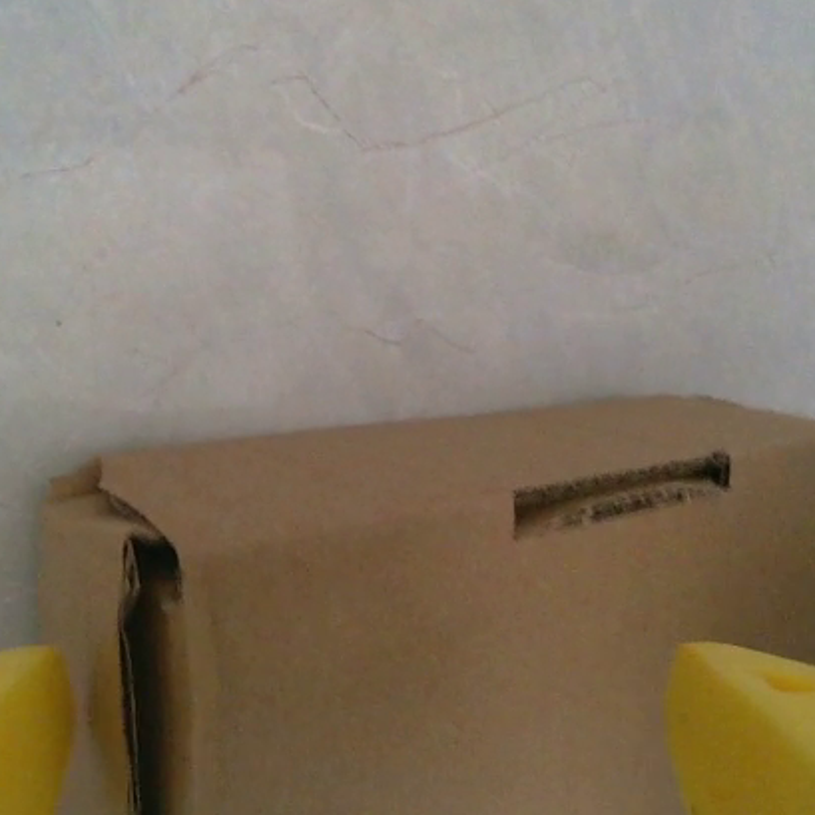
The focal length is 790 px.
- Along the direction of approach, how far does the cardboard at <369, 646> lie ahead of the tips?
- The cardboard at <369, 646>: 0.007 metres.
